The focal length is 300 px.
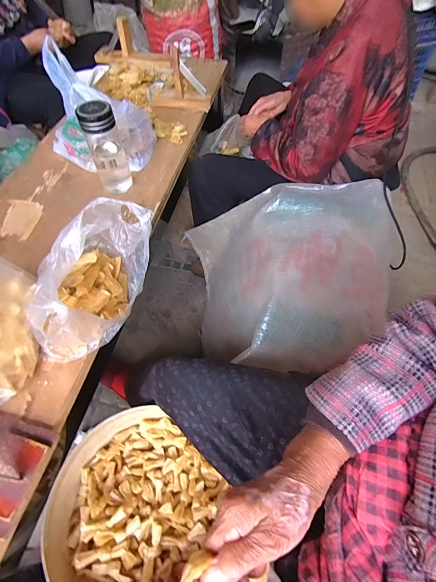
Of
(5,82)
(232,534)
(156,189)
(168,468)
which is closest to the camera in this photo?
(232,534)

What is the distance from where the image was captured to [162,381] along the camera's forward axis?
18.76 inches

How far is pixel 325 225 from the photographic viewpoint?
2.192 feet

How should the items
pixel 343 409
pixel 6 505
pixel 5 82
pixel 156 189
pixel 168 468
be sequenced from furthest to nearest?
pixel 5 82 > pixel 156 189 > pixel 168 468 > pixel 6 505 > pixel 343 409

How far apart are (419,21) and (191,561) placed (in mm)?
2135

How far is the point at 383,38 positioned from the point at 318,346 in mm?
629

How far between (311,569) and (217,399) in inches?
8.13

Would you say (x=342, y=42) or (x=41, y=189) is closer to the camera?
(x=342, y=42)

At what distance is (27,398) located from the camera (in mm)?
456

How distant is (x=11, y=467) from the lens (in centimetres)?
38.3

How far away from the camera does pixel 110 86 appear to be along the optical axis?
3.148 ft

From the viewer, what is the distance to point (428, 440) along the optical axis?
268 mm

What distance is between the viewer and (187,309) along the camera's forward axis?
1070mm

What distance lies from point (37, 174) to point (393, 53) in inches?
33.37

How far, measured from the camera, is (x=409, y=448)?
0.973 feet

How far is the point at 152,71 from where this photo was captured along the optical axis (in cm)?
103.3

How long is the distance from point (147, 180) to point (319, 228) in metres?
0.42

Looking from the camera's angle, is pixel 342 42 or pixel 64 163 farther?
pixel 64 163

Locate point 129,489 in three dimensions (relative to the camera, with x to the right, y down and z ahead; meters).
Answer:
(-0.159, 0.356, 0.546)

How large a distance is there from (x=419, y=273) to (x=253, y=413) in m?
1.03

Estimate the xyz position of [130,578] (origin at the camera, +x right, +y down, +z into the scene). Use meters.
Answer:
(-0.136, 0.443, 0.471)

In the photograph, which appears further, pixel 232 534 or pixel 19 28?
pixel 19 28

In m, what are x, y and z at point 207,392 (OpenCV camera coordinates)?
(-0.015, 0.150, 0.449)
